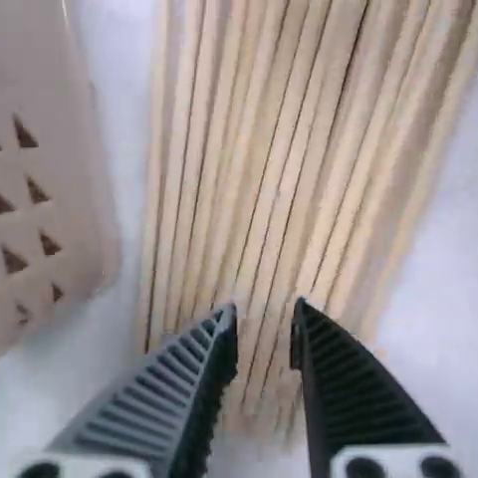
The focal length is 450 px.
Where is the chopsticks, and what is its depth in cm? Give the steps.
Location: (302, 150)
Edges: (146, 205), (417, 221)
Span in pixels = √((417 − 146)² + (221 − 205)²) = 271 px
True span ≈ 9.6 cm
Distance = focal length × true span ÷ span in pixels = 450 × 9.6 ÷ 271 = 15.9 cm
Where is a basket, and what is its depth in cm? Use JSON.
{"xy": [14, 199], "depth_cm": 12.6}
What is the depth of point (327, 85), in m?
0.14
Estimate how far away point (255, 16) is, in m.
0.14
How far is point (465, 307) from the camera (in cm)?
15.9
